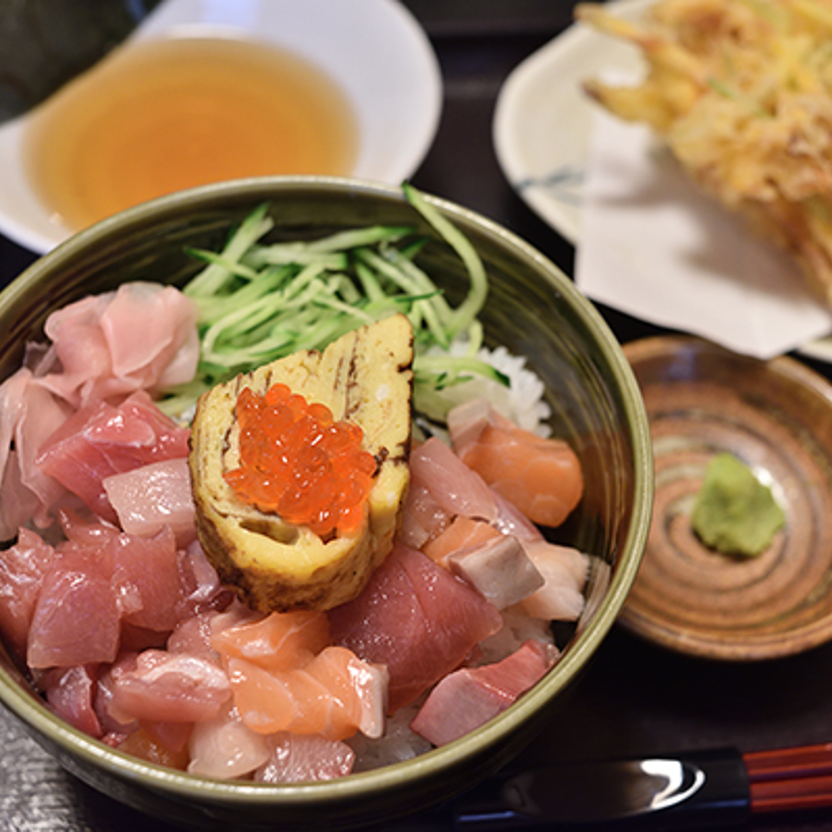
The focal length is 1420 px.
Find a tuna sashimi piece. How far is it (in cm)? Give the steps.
Position in the image: (412, 622)
Endpoints: (333, 635), (496, 608)
Size in the image = sqrt((496 - 333)^2 + (635 - 608)^2) = 165 px
Physical size ≈ 3.4 cm
Depth = focal length * physical size / size in the image = 1420 * 3.4 / 165 = 29.3 cm
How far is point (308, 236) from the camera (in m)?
0.349
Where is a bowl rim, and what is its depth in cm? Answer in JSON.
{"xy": [256, 789], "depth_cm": 26.1}
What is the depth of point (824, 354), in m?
0.428
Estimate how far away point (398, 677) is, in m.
0.293
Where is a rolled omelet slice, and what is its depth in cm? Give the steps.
Position in the image: (290, 546)
Endpoints: (246, 602), (396, 315)
Size in the image = sqrt((396 - 246)^2 + (602 - 315)^2) = 324 px
Physical size ≈ 6.5 cm
Depth = focal length * physical size / size in the image = 1420 * 6.5 / 324 = 28.5 cm
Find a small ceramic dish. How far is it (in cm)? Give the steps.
Position in the image: (799, 479)
Endpoints: (724, 350), (787, 654)
Size in the image = sqrt((787 - 724)^2 + (654 - 350)^2) = 310 px
Physical size ≈ 8.7 cm
Depth = focal length * physical size / size in the image = 1420 * 8.7 / 310 = 39.9 cm
